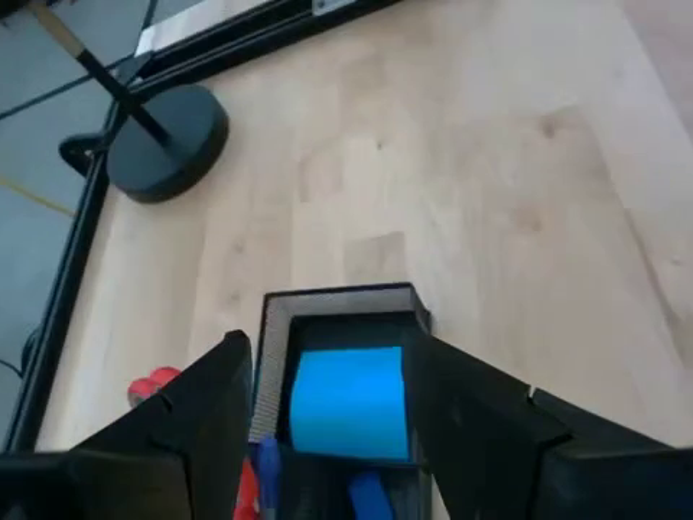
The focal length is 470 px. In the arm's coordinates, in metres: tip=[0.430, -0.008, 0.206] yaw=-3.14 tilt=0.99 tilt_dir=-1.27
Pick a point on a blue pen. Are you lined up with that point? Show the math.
Blue pen: at (269, 449)
Going straight down, the gripper lands at: (448, 481)
Gap right in the image ~ -0.065 m
Gap up in the image ~ 0.002 m
Image right, in the arm's axes = (cos(yaw), sin(yaw)) = (cos(-3.14), sin(-3.14)) = (-1.000, -0.002)
Image up, in the arm's axes = (-sin(yaw), cos(yaw)) = (0.002, -1.000)
Move = gap right * image right + gap up * image up = -0.065 * (-1.000, -0.002) + 0.002 * (0.002, -1.000) = (0.065, -0.002) m
Target = tip + move = (0.430, -0.008) + (0.065, -0.002) = (0.495, -0.010) m
Length of the move = sqrt(0.065**2 + (-0.002)**2) = 0.065 m
Lined up (within 0.02 m)? 0.065 >= 0.02, so no
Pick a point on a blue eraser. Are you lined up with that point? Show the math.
Blue eraser: at (365, 488)
Going straight down, the gripper lands at: (448, 481)
Gap right in the image ~ -0.049 m
Gap up in the image ~ -0.003 m
Image right, in the arm's axes = (cos(yaw), sin(yaw)) = (cos(-3.14), sin(-3.14)) = (-1.000, -0.002)
Image up, in the arm's axes = (-sin(yaw), cos(yaw)) = (0.002, -1.000)
Move = gap right * image right + gap up * image up = -0.049 * (-1.000, -0.002) + (-0.003) * (0.002, -1.000) = (0.049, 0.003) m
Target = tip + move = (0.430, -0.008) + (0.049, 0.003) = (0.479, -0.005) m
Length of the move = sqrt(0.049**2 + 0.003**2) = 0.049 m
Lined up (within 0.02 m)? 0.049 >= 0.02, so no
